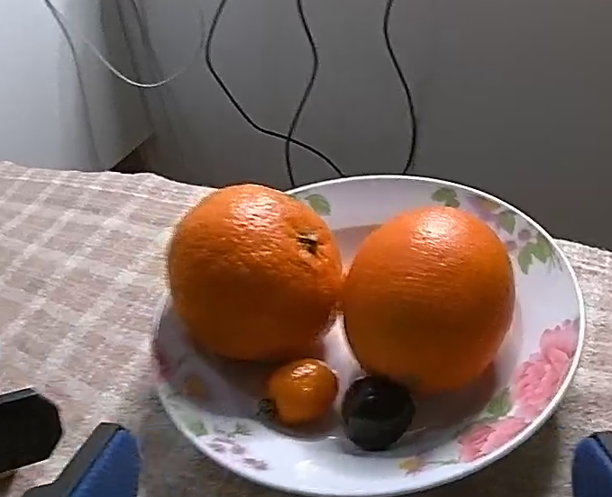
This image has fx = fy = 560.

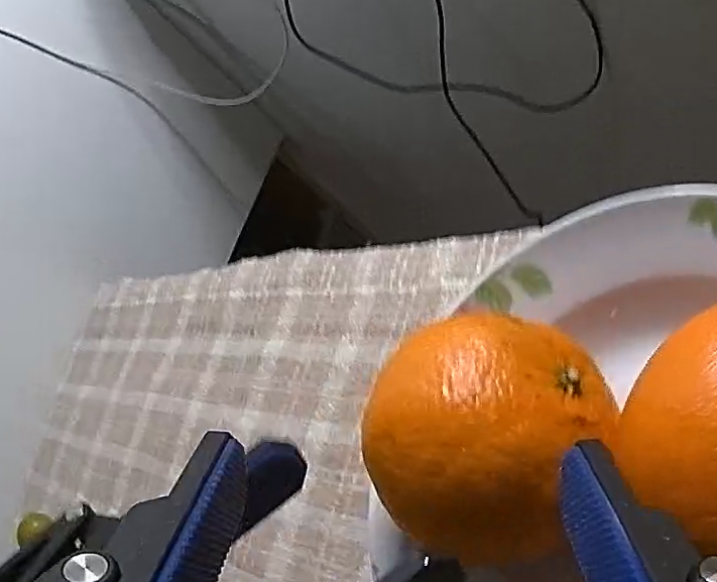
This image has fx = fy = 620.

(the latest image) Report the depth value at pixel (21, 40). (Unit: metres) About 0.472 m
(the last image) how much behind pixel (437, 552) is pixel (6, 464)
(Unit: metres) About 0.283 m
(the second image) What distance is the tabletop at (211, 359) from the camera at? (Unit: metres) About 0.350 m
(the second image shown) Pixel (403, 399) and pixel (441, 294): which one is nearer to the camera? Pixel (403, 399)
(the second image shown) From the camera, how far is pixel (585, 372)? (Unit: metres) About 0.161 m
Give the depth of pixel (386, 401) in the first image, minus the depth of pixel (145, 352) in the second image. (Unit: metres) -0.216 m
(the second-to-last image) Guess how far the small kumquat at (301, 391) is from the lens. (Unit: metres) About 0.202 m
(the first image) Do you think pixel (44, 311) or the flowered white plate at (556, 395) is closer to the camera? The flowered white plate at (556, 395)
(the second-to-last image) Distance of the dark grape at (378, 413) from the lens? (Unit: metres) About 0.184 m
